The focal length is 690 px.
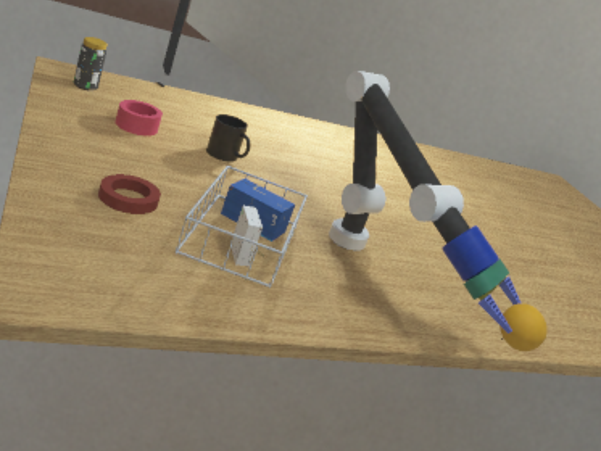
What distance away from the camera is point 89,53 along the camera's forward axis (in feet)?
5.758

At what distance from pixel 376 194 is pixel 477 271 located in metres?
0.371

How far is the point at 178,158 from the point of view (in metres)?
1.625

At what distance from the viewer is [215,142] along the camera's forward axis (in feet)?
5.521

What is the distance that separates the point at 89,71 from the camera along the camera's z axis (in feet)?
5.830

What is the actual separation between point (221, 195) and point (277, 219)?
0.596 feet

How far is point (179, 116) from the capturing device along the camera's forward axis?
6.095 feet

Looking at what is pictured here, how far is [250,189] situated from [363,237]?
0.875 feet

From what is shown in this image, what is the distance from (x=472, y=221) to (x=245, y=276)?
85.0cm

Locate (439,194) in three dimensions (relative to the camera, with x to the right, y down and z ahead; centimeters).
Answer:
(23.9, -5.4, 116.9)

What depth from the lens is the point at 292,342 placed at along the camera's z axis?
1.152 meters

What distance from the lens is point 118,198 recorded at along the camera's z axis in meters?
1.328

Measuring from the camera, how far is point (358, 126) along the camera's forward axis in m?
1.457

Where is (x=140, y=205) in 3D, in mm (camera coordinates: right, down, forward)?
(-303, -40, 1341)

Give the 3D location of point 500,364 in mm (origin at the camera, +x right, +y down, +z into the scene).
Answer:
(384, 267, 1316)

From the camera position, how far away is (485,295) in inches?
44.65
